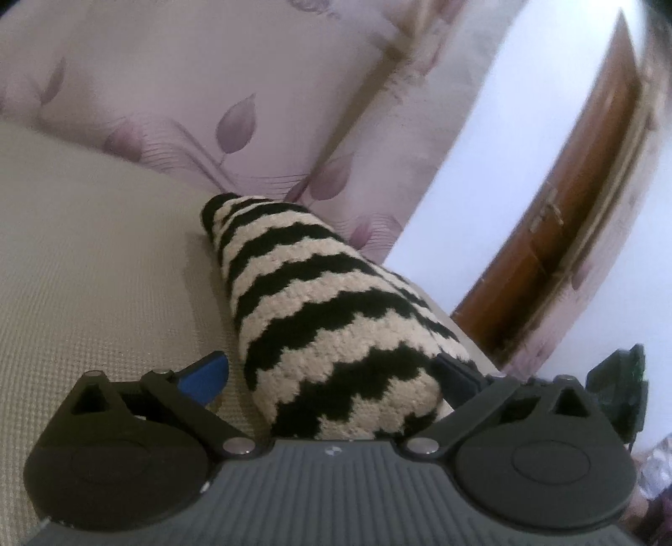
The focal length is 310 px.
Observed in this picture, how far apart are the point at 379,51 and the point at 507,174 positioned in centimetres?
46.8

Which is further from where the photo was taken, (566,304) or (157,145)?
(566,304)

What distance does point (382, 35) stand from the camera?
0.34 meters

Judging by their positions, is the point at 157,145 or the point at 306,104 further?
the point at 306,104

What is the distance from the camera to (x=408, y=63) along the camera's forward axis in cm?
34.8

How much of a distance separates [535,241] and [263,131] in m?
0.89

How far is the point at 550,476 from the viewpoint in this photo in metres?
0.04

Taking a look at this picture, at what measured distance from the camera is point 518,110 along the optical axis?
1.782ft

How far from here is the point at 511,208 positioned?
72.1 cm

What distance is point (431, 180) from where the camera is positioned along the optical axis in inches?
21.66

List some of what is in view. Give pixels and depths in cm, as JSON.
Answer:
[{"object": "brown wooden door", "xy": [559, 235], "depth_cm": 89.6}]

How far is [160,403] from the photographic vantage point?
73mm

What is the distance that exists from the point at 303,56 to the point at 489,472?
1.443 ft

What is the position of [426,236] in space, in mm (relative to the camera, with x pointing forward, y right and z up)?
(660, 201, 97)

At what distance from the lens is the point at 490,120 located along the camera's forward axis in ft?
1.75

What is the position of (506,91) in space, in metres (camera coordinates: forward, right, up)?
(0.502, 0.370, 0.409)

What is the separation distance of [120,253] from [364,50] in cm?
39.9

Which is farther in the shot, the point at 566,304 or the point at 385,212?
the point at 566,304
